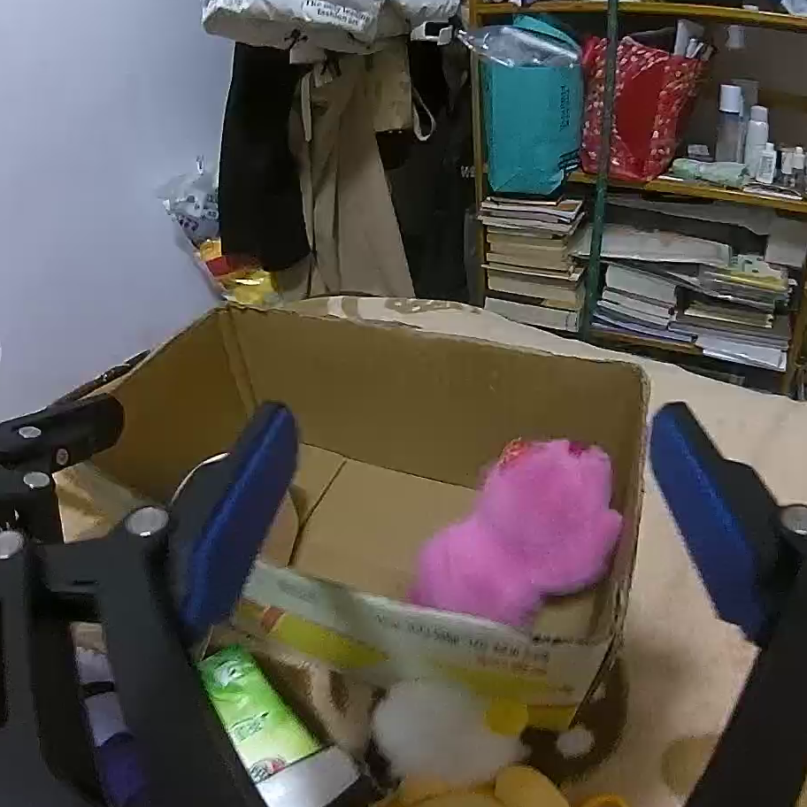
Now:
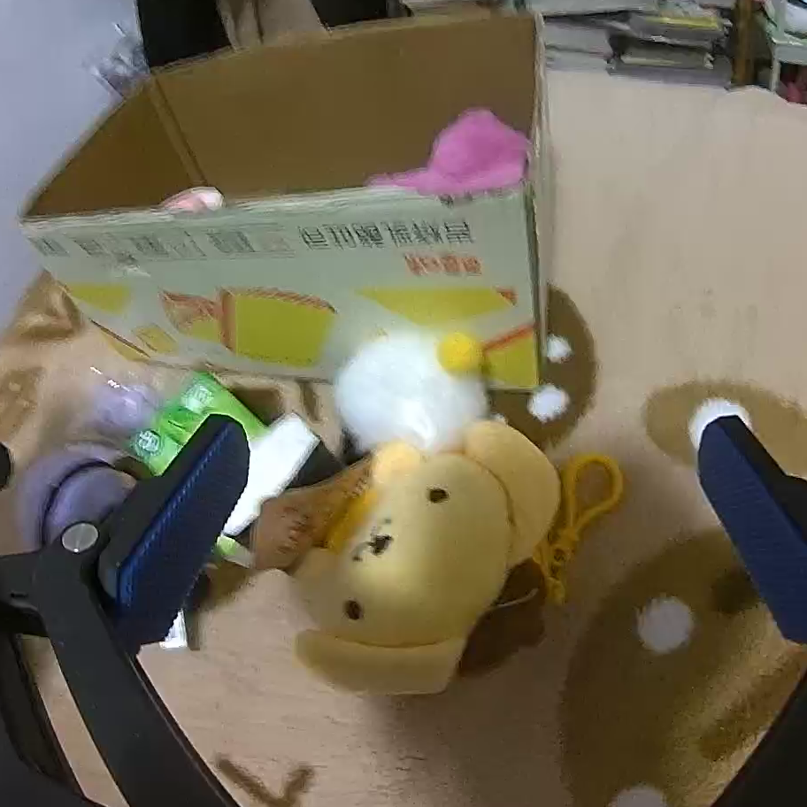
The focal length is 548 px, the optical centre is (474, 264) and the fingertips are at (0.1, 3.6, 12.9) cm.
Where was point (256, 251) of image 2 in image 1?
[321, 604]
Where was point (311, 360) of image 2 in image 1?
[351, 668]
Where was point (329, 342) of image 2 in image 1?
[375, 667]
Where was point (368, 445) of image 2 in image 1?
[399, 773]
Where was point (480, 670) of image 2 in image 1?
out of view
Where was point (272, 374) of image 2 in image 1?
[305, 659]
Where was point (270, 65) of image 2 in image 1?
[356, 342]
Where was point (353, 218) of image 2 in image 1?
[436, 625]
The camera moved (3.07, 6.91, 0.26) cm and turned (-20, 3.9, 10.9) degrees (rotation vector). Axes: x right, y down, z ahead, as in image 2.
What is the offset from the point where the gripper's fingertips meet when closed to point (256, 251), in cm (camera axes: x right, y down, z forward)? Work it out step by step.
Same point in image 1: (321, 604)
Lens distortion: too large to triangulate
Depth by eye ≈ 18.0 cm
Right of the camera ≈ -7.6 cm
Down from the camera ≈ -0.4 cm
From the fingertips = (right, down, depth) - fingertips = (-7.6, -0.4, 18.0) - (0.1, 3.6, 12.9) = (-7.7, -4.0, 5.1) cm
Between the fingers? no
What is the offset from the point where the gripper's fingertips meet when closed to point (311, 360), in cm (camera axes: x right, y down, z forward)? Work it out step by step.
Same point in image 1: (351, 668)
Lens distortion: too large to triangulate
Depth by eye ≈ 23.2 cm
Right of the camera ≈ -7.2 cm
Down from the camera ≈ 4.2 cm
From the fingertips = (right, down, depth) - fingertips = (-7.2, 4.2, 23.2) - (0.1, 3.6, 12.9) = (-7.3, 0.6, 10.3) cm
Between the fingers? no
